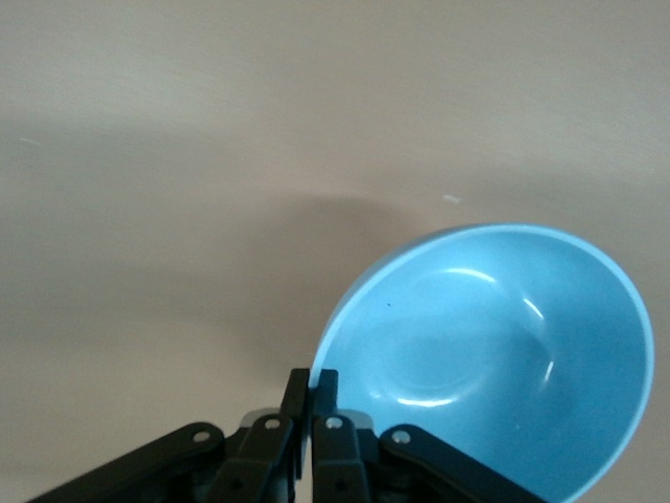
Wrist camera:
The spot at pixel x=152, y=309 or the blue bowl at x=492, y=357: which one is nearer the camera? -> Checking the spot at pixel x=152, y=309 against the blue bowl at x=492, y=357, the one with less depth is the blue bowl at x=492, y=357.
Could you estimate how much farther the spot at pixel x=132, y=438 is from the camera than the spot at pixel x=637, y=224? -> Measured from the camera, the spot at pixel x=132, y=438 sits behind the spot at pixel x=637, y=224 by 0.041 metres.
is the spot at pixel x=109, y=379 behind the spot at pixel x=243, y=116 depth-wise
(Y/N) -> Y
Tell me the distance from the viewpoint to the spot at pixel x=146, y=434. -> The image puts the spot at pixel x=146, y=434 at a depth of 0.292 metres.
Can you measure the blue bowl at x=492, y=357 to the spot at pixel x=243, y=116? -> distance from the blue bowl at x=492, y=357 to the spot at pixel x=243, y=116 is roughly 0.187 metres
Now find how far the spot at pixel x=131, y=149 is from the spot at pixel x=152, y=309. -> The Euclidean distance from the spot at pixel x=152, y=309 to the spot at pixel x=131, y=149 measures 0.102 metres.
